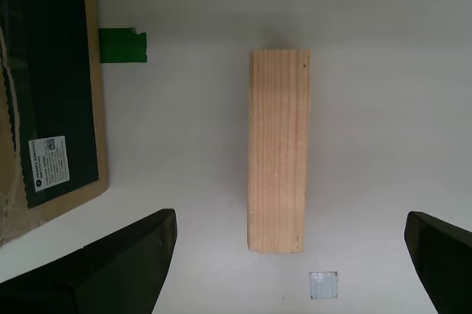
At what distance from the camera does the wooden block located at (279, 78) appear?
Approx. 18.4 cm.

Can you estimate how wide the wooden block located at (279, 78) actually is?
Approx. 3.5 cm.

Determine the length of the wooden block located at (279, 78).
Approx. 12.3 cm.

